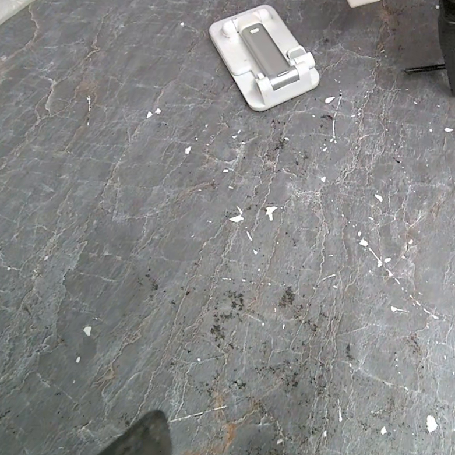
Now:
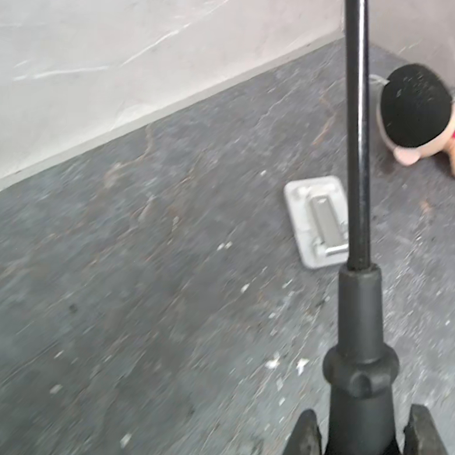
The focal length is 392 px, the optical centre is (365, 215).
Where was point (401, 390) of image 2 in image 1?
[389, 209]
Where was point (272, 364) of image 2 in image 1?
[237, 218]
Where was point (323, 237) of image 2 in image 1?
[265, 70]
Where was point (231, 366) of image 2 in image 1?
[190, 232]
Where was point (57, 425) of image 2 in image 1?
[7, 334]
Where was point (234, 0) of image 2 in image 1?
out of view
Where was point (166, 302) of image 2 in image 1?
[100, 186]
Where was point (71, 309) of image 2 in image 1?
out of view
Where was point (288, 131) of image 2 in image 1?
out of view
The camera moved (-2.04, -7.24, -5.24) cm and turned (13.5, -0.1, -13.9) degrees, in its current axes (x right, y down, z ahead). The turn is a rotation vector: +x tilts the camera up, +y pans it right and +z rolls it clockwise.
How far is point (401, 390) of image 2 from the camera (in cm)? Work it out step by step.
Match in image 1: (389, 209)
Lens distortion: small, but non-square pixels can throw off triangulation
Depth ≈ 33.4 cm
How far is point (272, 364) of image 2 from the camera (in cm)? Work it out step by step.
Match in image 1: (237, 218)
Lens distortion: small, but non-square pixels can throw off triangulation
Depth ≈ 33.3 cm
